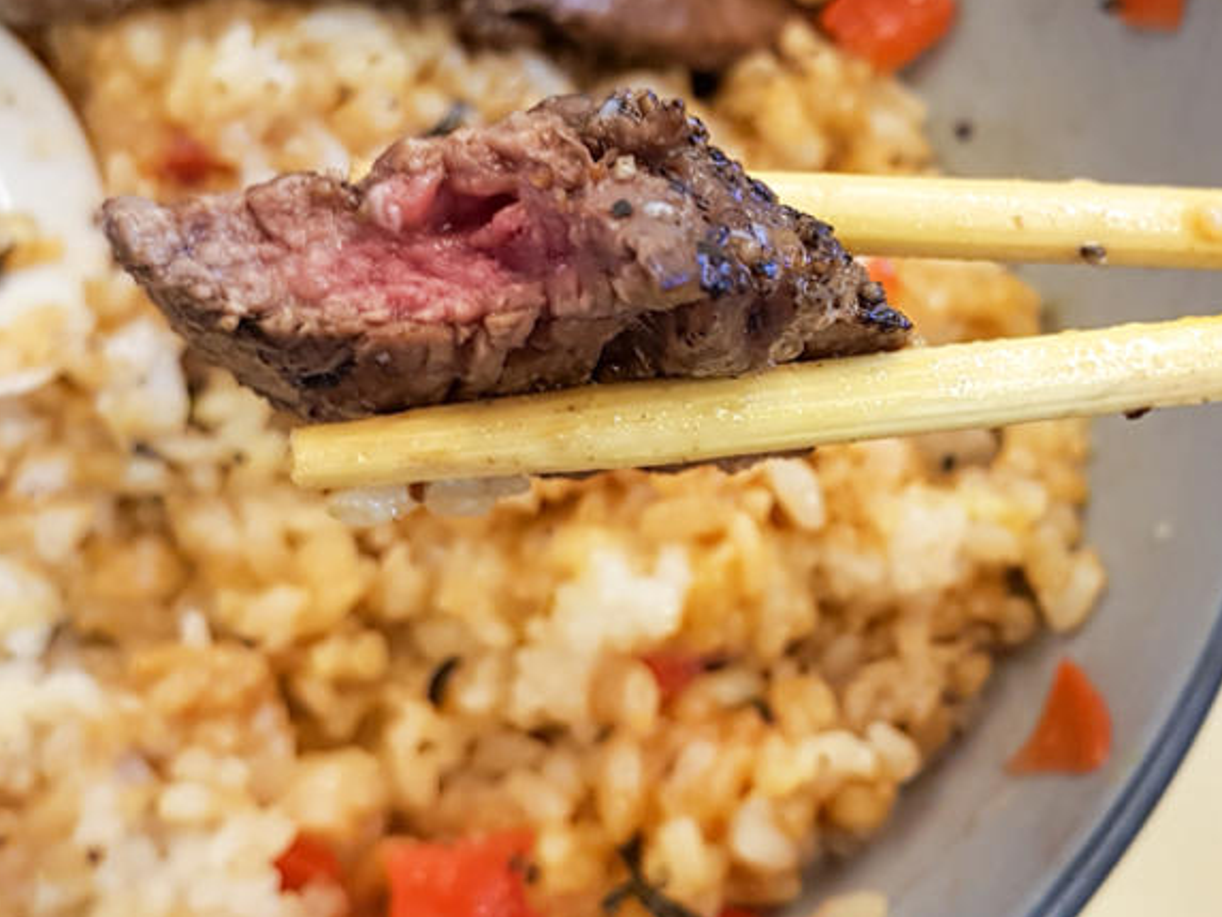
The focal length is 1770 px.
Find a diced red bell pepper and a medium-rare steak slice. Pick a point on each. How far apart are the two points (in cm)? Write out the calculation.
Diced red bell pepper: pixel (468, 913), depth ~ 15.2 cm
Medium-rare steak slice: pixel (502, 265), depth ~ 11.2 cm
Gap in the image plane ~ 5.5 cm
Depth gap = 15.2 - 11.2 = 4.0 cm
Straight-line distance = sqrt(gap in the image plane**2 + depth gap**2) = sqrt(5.5**2 + 4.0**2) = 6.8 cm
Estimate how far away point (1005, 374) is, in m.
0.12
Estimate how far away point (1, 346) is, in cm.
16.7
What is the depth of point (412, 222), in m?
0.11
